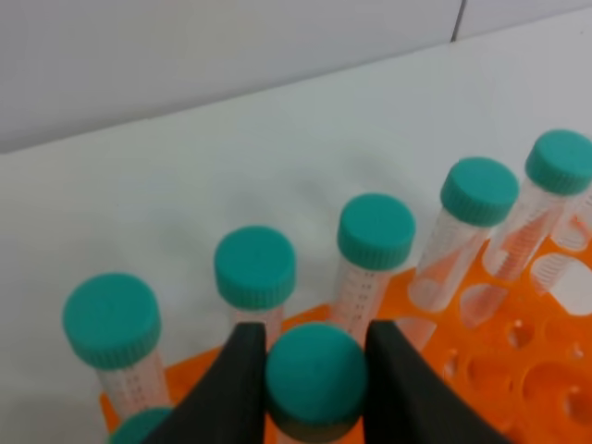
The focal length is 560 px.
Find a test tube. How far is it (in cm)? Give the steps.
Position in the image: (314, 383)
Edges: (265, 383), (366, 383)
Size in the image = 366 − 265 = 101 px
True size ≈ 1.9 cm
Depth = focal length × true size / size in the image = 560 × 1.9 / 101 = 10.5 cm
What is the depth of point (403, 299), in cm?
20.6
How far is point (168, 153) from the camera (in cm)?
34.0
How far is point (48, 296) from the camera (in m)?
0.269
